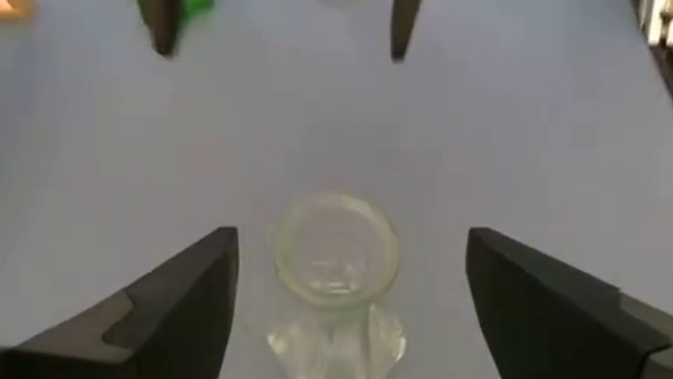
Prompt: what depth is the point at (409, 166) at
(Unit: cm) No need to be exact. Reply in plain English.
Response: The distance from the camera to the point at (409, 166) is 31 cm.

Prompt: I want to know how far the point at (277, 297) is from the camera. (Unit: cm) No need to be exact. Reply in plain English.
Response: The point at (277, 297) lies at roughly 26 cm from the camera.

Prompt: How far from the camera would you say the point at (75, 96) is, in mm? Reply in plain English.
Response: The point at (75, 96) sits 335 mm from the camera.

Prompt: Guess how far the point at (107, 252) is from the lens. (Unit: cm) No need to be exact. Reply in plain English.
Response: From the viewpoint of this photo, the point at (107, 252) is 28 cm away.

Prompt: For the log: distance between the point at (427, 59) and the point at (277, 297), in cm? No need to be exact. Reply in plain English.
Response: The point at (427, 59) and the point at (277, 297) sit about 20 cm from each other.

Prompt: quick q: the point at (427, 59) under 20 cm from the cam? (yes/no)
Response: No.

